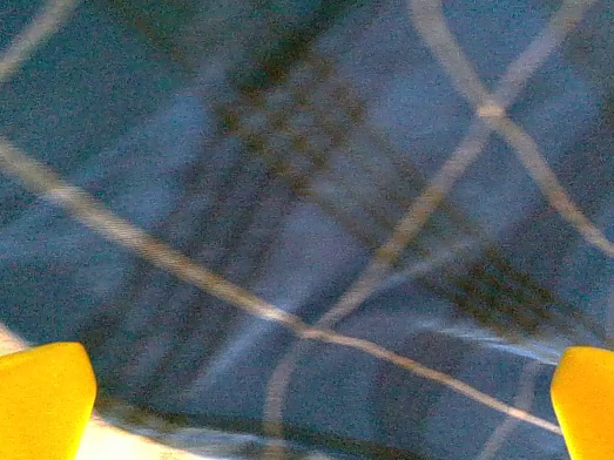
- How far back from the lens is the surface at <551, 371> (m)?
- 0.237 metres
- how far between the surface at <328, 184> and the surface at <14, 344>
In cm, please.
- 10.9 centimetres
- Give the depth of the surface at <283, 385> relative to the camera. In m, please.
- 0.180 metres
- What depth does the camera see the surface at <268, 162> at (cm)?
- 14.9 centimetres
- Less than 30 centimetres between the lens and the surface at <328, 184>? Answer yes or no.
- yes
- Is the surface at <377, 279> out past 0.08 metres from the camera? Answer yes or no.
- yes
